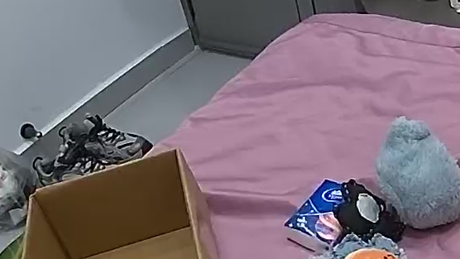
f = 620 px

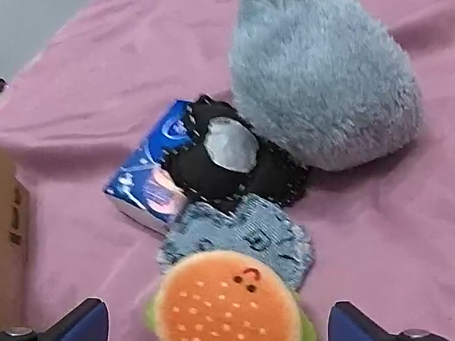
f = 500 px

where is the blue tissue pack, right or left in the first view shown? right
